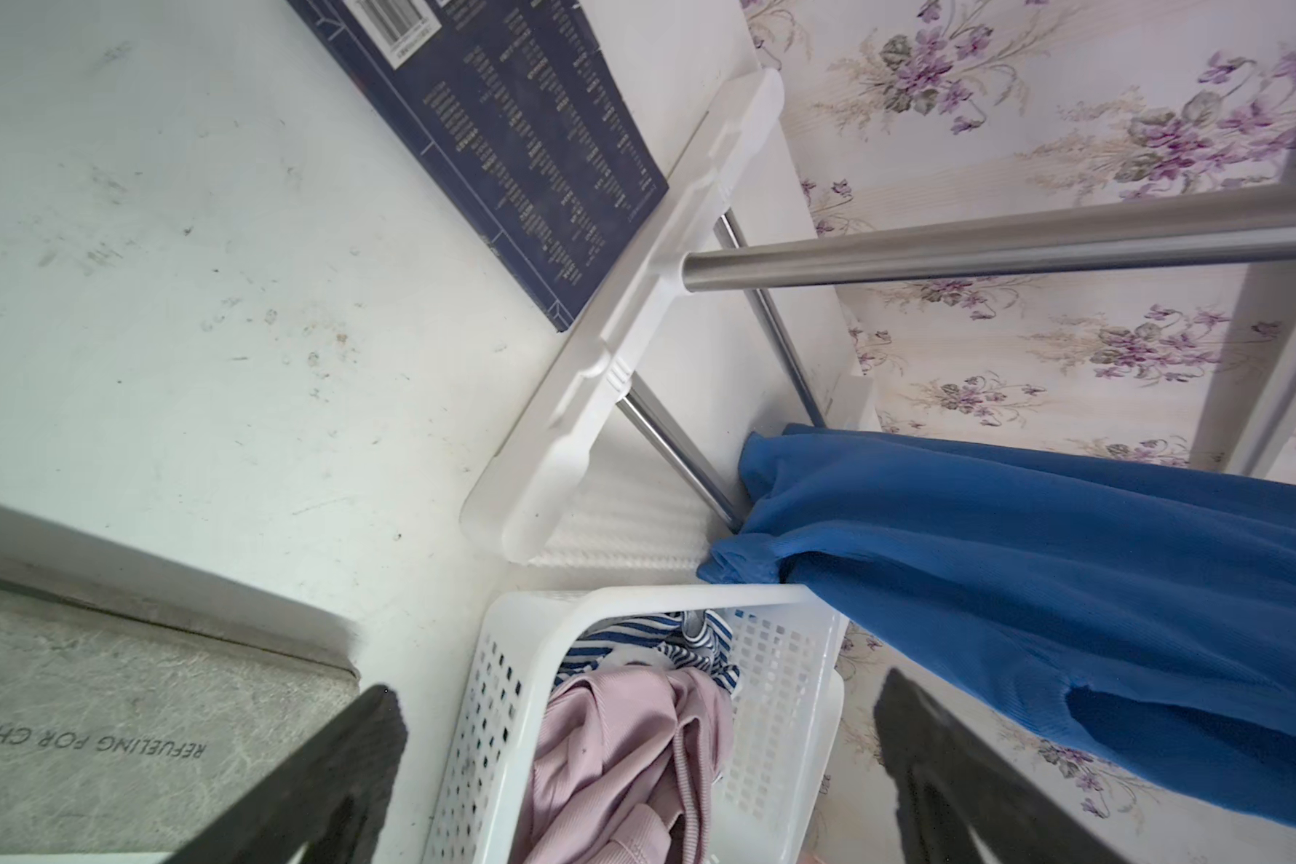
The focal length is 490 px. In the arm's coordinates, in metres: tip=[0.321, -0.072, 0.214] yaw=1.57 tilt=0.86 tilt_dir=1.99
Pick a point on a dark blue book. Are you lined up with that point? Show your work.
Dark blue book: at (484, 77)
Where the gripper would land if it went straight down: (334, 496)
Gap right in the picture ≈ 0.081 m
Gap up in the picture ≈ 0.194 m
Picture right, in the arm's axes = (cos(yaw), sin(yaw)) = (cos(1.57), sin(1.57)) = (0.001, 1.000)
Picture up, in the arm's axes = (-sin(yaw), cos(yaw)) = (-1.000, 0.001)
Move = gap right × picture right + gap up × picture up = 0.081 × (0.001, 1.000) + 0.194 × (-1.000, 0.001) = (-0.194, 0.081) m
New position = tip + move = (0.321, -0.072) + (-0.194, 0.081) = (0.127, 0.009) m
Distance to move = √((-0.194)² + 0.081²) = 0.210 m
Lined up (within 0.02 m)? 0.210 ≥ 0.02, so no
